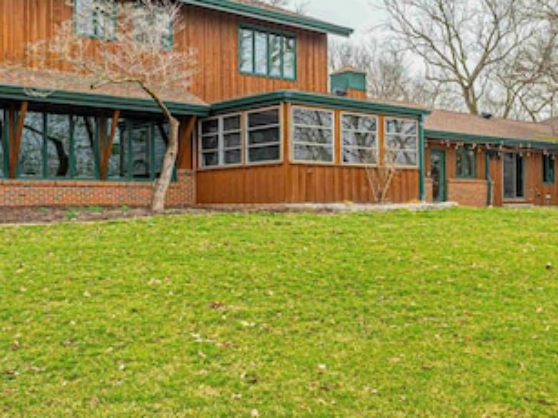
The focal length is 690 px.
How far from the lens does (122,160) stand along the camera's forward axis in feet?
48.8

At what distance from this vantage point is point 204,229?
31.1 ft

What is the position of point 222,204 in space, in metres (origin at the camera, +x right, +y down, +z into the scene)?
(-1.17, -0.10, 14.78)

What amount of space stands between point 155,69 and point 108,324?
821 centimetres

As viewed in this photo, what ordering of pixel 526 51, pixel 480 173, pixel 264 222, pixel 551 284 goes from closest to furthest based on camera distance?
pixel 551 284, pixel 264 222, pixel 480 173, pixel 526 51

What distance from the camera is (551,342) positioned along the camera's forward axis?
532 cm

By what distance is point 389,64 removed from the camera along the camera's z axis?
3667cm

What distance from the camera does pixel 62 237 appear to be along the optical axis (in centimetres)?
868

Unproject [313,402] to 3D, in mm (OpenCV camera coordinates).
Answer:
(221, 1209, 4367)

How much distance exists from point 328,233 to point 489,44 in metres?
26.2

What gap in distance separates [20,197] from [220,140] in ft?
13.6

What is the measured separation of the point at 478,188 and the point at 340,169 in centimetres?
839

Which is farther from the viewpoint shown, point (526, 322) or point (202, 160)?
point (202, 160)

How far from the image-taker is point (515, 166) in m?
22.2

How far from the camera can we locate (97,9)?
1470 cm

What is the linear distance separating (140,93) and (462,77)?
21.9 meters

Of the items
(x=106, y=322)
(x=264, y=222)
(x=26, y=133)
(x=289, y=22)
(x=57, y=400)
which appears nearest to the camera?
(x=57, y=400)

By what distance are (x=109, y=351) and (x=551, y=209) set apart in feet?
36.6

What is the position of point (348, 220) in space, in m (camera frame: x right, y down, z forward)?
(1.08, 0.18, 10.68)

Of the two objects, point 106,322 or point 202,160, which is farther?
point 202,160

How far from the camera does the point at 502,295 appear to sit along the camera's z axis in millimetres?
6486

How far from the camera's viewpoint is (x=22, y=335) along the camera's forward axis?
5.32 m

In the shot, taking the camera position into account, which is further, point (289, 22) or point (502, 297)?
point (289, 22)
